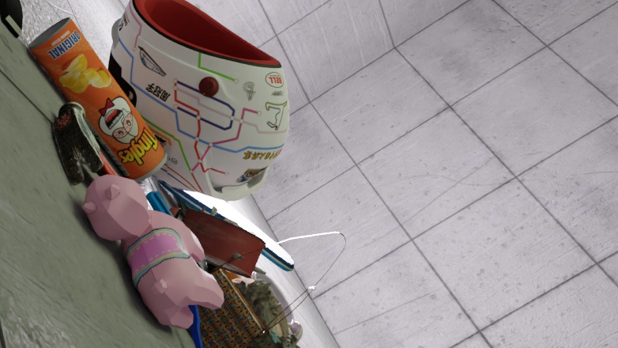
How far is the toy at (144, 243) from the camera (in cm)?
68.5
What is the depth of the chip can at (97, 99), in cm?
90.5
